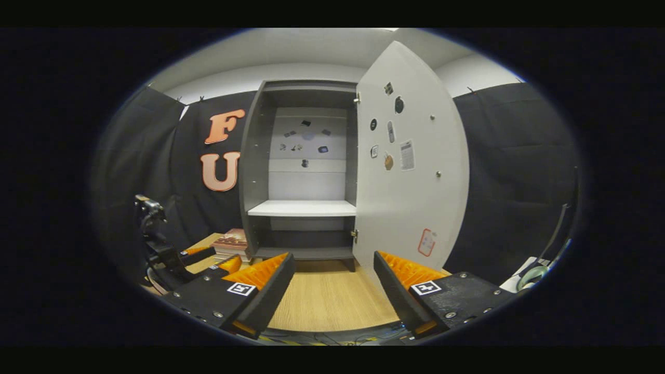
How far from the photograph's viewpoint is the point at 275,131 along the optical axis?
813 millimetres

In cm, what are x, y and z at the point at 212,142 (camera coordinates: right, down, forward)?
(-87.8, -40.0, 90.4)

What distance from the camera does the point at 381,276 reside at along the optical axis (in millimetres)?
112

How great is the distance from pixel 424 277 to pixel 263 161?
2.497 ft

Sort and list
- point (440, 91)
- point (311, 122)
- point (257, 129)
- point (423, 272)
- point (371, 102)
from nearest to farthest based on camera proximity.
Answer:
point (423, 272) < point (440, 91) < point (371, 102) < point (257, 129) < point (311, 122)

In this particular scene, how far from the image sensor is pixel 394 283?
83mm

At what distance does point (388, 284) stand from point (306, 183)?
2.612 feet

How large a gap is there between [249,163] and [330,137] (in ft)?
1.667

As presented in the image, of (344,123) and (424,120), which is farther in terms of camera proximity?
(344,123)

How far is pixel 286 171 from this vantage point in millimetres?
840

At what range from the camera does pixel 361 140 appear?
1.700 feet

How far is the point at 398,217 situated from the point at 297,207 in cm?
44.5

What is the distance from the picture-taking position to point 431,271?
0.087 m

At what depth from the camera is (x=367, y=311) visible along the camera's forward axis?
1.043ft

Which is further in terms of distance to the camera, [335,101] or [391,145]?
[335,101]

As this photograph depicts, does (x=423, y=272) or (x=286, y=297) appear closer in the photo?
(x=423, y=272)

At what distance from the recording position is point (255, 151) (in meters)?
0.585

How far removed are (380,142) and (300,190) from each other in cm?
58.7

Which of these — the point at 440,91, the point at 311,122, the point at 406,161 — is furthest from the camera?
the point at 311,122

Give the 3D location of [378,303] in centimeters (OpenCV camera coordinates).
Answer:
(12.5, 35.2, 34.5)

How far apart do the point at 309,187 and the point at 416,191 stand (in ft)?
2.247

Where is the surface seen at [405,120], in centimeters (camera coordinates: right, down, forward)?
(12.6, -14.2, 24.5)

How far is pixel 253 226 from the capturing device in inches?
22.70
